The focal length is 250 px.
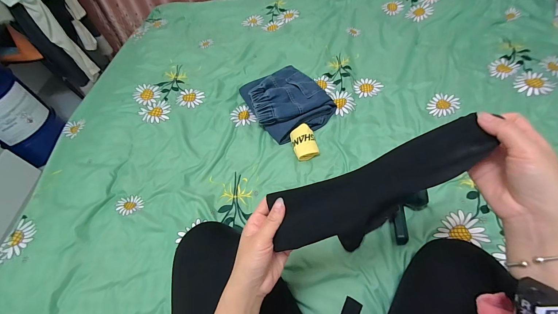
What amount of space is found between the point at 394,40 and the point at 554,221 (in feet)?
2.831

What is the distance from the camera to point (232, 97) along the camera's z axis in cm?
82.8

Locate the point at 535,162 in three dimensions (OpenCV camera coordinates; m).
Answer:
(0.243, 0.005, 0.240)

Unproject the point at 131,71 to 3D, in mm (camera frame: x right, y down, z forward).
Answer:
(-544, -314, 938)

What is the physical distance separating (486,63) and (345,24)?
0.499 m

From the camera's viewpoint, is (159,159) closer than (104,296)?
No

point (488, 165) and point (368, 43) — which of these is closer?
point (488, 165)

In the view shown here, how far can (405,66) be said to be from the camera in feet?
2.776

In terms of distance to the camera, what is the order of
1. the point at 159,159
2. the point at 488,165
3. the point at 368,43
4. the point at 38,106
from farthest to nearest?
the point at 38,106 > the point at 368,43 > the point at 159,159 > the point at 488,165

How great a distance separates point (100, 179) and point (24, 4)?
1208mm

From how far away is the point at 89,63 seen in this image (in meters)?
1.513

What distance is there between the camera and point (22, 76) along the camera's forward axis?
1484mm

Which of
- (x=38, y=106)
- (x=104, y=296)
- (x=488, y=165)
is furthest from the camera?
(x=38, y=106)

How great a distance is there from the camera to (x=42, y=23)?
128.9 cm

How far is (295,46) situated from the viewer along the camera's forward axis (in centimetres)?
95.4

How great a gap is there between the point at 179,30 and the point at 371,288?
116.9 centimetres

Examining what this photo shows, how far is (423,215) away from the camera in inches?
22.75

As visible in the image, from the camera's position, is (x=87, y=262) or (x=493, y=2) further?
(x=493, y=2)

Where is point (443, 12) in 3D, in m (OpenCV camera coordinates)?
(0.625, -0.549, 0.967)

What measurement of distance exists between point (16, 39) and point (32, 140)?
531mm

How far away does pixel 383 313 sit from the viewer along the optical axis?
47.9 centimetres

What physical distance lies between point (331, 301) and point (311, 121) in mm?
448

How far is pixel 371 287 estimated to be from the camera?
0.495 m
